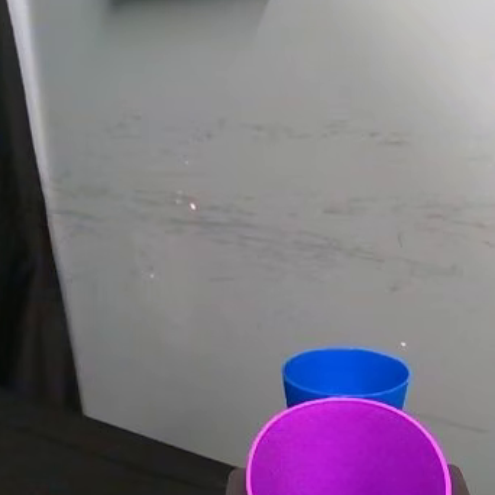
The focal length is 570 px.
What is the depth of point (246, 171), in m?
0.74
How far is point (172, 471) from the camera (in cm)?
50.3
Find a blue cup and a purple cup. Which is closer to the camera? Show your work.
Blue cup: pixel (319, 374), depth: about 31.1 cm
Purple cup: pixel (348, 475), depth: about 17.3 cm
Depths: 17.3 < 31.1
Answer: purple cup
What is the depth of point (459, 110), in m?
0.59
